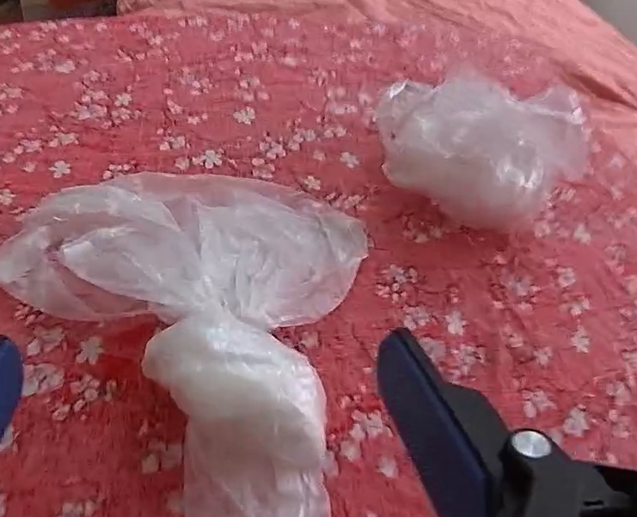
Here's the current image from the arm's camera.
range to the surface at (24, 222) (mm): 181
range to the surface at (137, 306) (mm): 166
camera depth of the surface at (187, 352) (mm): 134
which farther the surface at (364, 139) vs the surface at (61, 426): surface at (364, 139)
the surface at (439, 82) distance from viewpoint (mm): 322
estimated 3D distance, the surface at (24, 222) to the surface at (187, 352) (mm): 99
